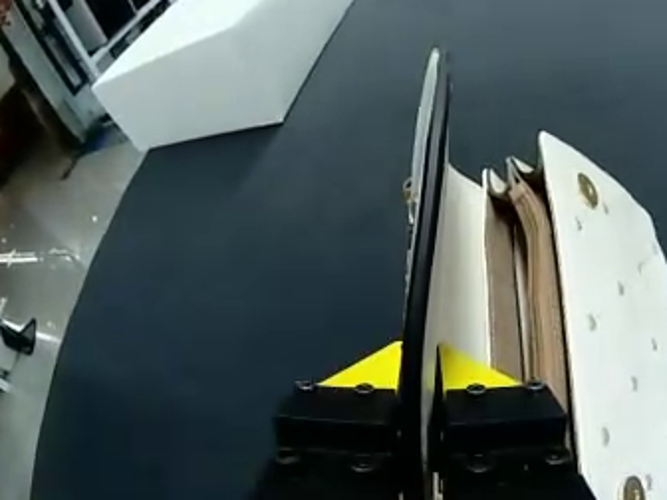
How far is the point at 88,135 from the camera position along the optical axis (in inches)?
123.80

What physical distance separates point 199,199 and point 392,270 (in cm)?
28.2

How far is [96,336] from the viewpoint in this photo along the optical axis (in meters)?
0.44

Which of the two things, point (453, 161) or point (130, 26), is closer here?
point (453, 161)

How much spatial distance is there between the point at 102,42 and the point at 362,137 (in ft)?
10.56

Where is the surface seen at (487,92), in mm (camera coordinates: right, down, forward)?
(165, -172, 414)

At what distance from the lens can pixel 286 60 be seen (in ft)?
1.72

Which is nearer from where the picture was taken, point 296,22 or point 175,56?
point 175,56

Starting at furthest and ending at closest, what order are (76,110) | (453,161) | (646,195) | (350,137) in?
(76,110) > (350,137) > (453,161) > (646,195)

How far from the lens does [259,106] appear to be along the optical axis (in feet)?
1.70

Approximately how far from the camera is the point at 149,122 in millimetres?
593

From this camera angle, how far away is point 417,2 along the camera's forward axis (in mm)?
611

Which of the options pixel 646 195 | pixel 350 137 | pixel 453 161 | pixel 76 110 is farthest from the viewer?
pixel 76 110

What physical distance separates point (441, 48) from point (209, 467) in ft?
1.78

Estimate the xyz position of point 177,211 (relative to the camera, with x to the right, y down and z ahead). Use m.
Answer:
(-0.199, -0.044, 0.508)

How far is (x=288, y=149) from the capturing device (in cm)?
48.6

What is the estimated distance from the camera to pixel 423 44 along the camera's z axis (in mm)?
519

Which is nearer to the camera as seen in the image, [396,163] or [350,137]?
[396,163]

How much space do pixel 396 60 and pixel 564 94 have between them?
23.8cm

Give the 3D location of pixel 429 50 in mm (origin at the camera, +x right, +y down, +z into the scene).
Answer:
(122, -266, 506)

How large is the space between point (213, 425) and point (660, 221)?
39.6 cm

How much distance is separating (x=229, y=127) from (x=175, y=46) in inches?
5.48

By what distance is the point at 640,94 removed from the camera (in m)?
0.33
